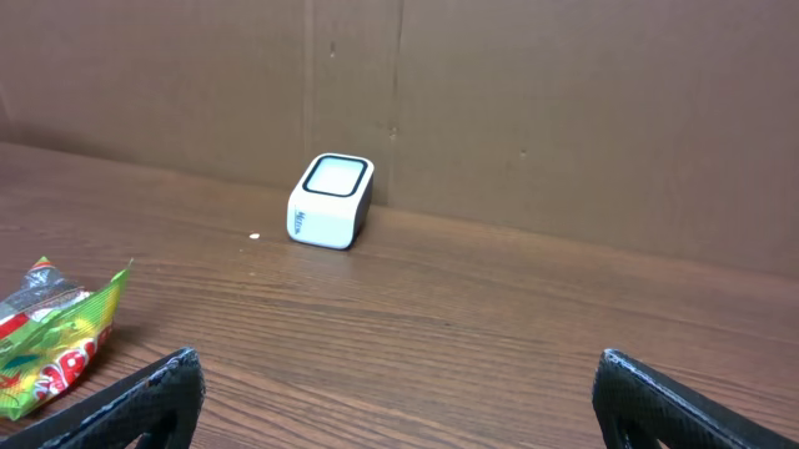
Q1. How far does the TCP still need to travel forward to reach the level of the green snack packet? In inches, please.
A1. ~6.3 inches

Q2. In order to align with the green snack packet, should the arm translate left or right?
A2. left

